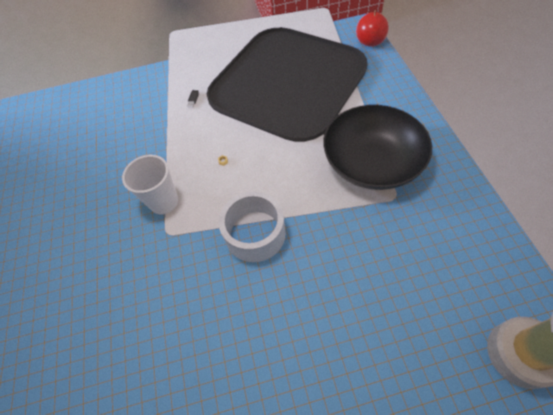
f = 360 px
The camera sees the cup seen at (148, 178) at a depth of 57.2cm.
The camera sees the bowl seen at (377, 146) at a depth of 61.5cm.
The camera sees the tray seen at (288, 83) at a depth of 71.2cm.
The camera sees the spot at pixel (165, 24) at a depth of 195.7cm.
The camera sees the spot at pixel (393, 139) at a depth of 61.3cm.
The camera sees the spot at pixel (254, 14) at a depth of 194.5cm.
Measured from the camera, the closer of the spot at pixel (219, 86) and the spot at pixel (347, 186) is the spot at pixel (347, 186).
